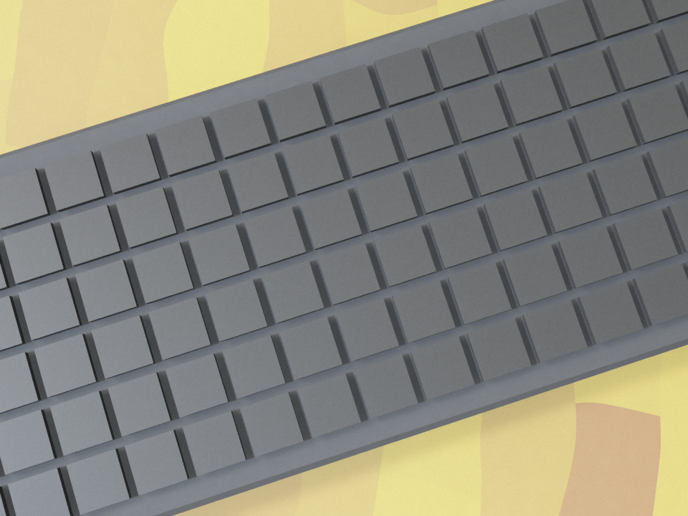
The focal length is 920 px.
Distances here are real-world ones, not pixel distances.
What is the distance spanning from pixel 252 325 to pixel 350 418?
0.043m

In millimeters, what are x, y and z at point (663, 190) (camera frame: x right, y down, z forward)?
(104, -22, 301)

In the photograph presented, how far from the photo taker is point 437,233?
0.299 meters

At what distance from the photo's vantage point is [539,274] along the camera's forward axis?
29.7 cm

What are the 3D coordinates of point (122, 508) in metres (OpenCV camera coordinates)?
(-0.070, 0.079, 0.290)

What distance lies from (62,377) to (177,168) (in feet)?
0.250

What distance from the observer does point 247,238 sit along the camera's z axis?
0.302 m

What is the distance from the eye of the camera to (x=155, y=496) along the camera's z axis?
0.954ft

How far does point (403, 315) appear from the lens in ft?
0.969

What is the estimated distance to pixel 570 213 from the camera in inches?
11.80

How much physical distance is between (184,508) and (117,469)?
0.080 feet

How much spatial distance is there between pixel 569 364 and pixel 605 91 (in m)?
0.091

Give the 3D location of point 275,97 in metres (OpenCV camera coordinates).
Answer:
(-0.023, -0.053, 0.305)

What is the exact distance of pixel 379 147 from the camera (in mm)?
303

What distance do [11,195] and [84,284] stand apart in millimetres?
38

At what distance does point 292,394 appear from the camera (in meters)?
0.295

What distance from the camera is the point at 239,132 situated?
30.3cm

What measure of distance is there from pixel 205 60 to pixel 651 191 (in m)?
0.158
